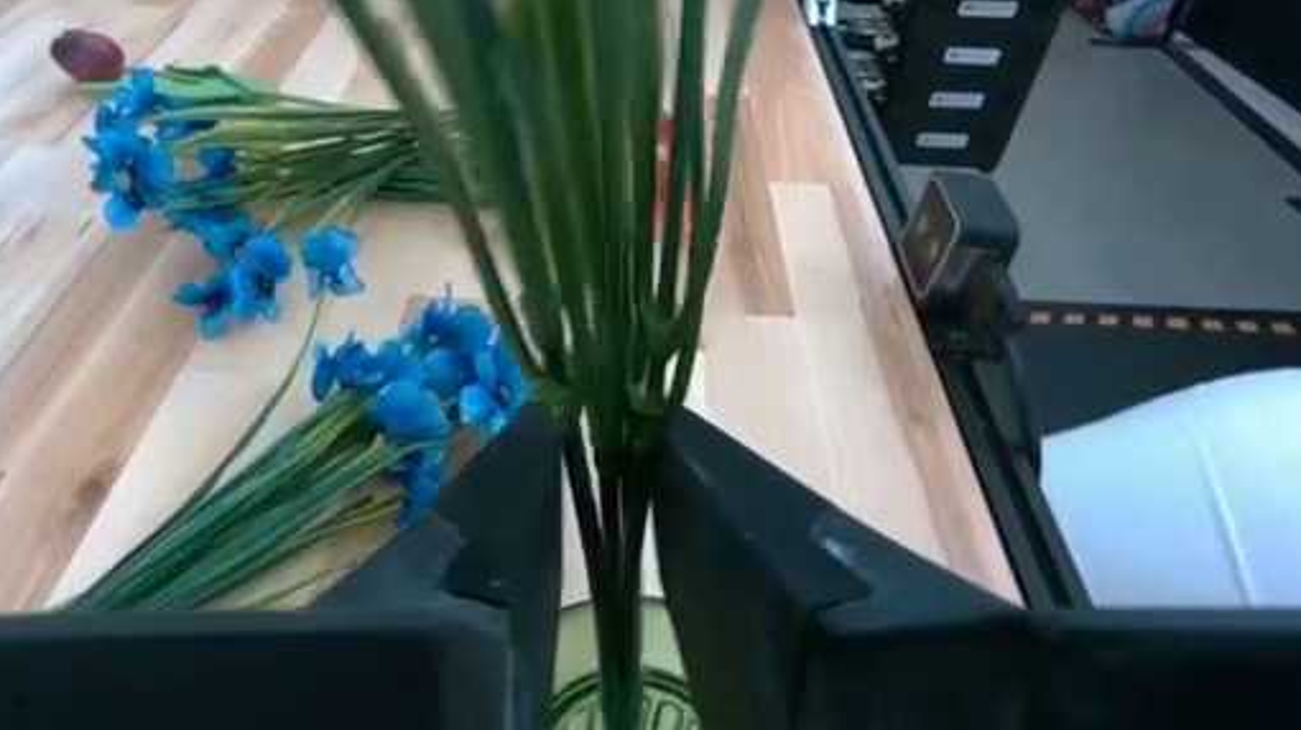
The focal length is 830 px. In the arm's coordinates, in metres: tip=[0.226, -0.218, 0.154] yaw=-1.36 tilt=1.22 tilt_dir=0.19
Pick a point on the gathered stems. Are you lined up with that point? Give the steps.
Gathered stems: at (603, 381)
Where the gripper would land if it went straight down: (605, 446)
Offset right in the picture ≈ -0.003 m
Offset up in the picture ≈ -0.003 m
Picture right, in the arm's axes = (cos(yaw), sin(yaw)) = (cos(-1.36), sin(-1.36)) = (0.209, -0.978)
Picture up, in the arm's axes = (-sin(yaw), cos(yaw)) = (0.978, 0.209)
Move = offset right × picture right + offset up × picture up = -0.003 × (0.209, -0.978) + (-0.003) × (0.978, 0.209) = (-0.004, 0.002) m
Target = tip + move = (0.226, -0.218) + (-0.004, 0.002) = (0.222, -0.216) m
Distance to move = √((-0.004)² + 0.002²) = 0.004 m
Lined up (within 0.02 m)? 0.004 < 0.02, so yes
